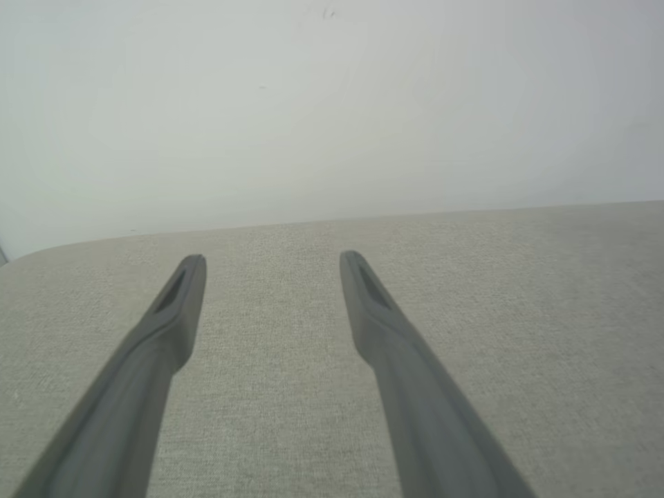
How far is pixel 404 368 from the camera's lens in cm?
7.0

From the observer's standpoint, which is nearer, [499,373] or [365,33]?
[499,373]

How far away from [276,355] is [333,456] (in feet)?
0.257

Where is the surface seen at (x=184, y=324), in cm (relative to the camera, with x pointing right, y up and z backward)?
(-3.7, -1.9, -8.1)

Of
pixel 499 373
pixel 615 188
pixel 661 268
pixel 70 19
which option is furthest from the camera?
pixel 615 188

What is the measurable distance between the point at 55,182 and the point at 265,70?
420 mm

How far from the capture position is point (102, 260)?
14.78 inches

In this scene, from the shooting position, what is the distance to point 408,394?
0.067 meters

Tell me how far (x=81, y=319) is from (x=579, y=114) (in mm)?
758

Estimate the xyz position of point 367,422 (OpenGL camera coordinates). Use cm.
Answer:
(2.1, -10.2, -20.6)

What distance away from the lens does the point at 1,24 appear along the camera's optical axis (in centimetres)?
40.5

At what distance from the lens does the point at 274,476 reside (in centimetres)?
17.9

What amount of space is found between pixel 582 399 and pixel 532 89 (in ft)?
1.664

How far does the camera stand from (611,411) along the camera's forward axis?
0.214 metres

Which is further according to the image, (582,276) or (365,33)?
(365,33)

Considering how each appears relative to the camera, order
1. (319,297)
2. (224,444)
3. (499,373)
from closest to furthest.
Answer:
(224,444) < (499,373) < (319,297)

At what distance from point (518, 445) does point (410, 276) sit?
0.157 m

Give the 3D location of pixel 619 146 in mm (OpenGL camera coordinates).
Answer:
(502, 179, -625)

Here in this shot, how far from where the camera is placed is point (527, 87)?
0.553m

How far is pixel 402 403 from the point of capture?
0.219 feet

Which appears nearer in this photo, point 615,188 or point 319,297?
point 319,297

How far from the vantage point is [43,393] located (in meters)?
0.214

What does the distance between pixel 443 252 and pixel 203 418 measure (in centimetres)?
27.1
